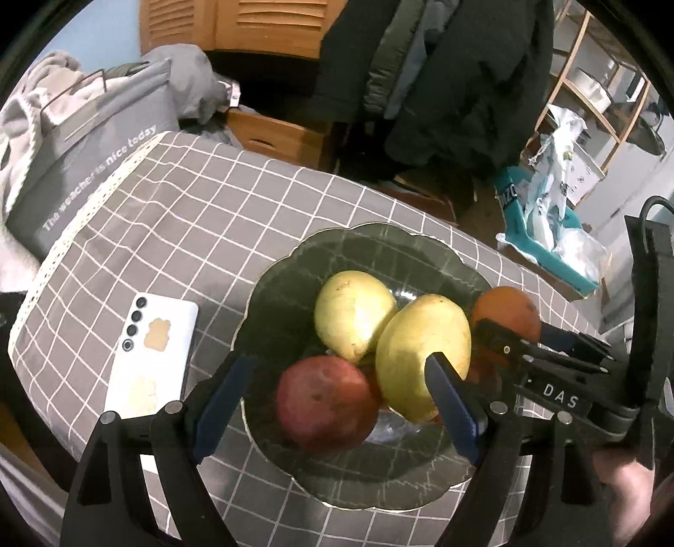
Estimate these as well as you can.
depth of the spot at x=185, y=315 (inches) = 8.1
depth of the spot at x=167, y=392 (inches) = 6.5
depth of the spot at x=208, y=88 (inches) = 16.7
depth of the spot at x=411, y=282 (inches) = 10.3
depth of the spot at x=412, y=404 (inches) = 5.3
